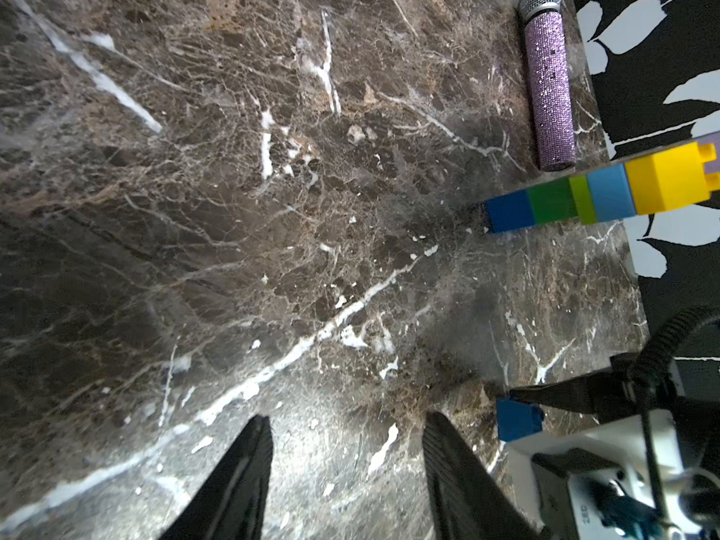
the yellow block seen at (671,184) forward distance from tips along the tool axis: 11.6 cm
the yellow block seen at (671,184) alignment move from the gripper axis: right by 18.8 cm / up by 3.4 cm
